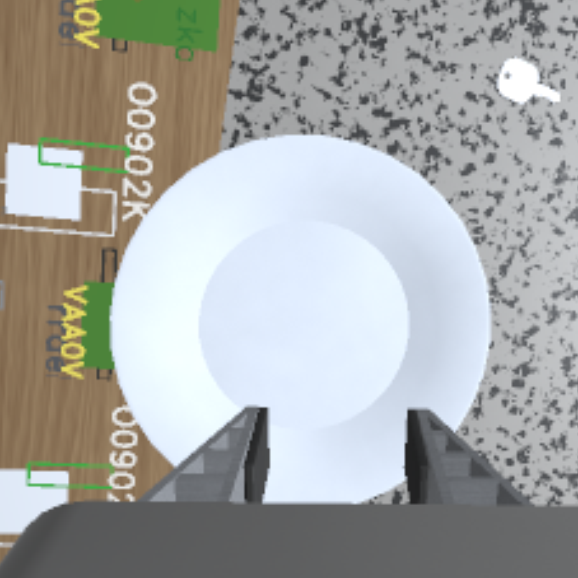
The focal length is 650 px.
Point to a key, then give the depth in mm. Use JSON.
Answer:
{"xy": [523, 82], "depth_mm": 428}

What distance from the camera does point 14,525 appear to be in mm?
432

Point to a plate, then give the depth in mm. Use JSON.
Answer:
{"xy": [301, 311], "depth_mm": 429}

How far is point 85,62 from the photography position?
1.368 feet

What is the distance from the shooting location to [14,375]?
42.6cm

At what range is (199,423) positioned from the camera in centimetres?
42.2

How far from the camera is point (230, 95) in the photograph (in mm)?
422
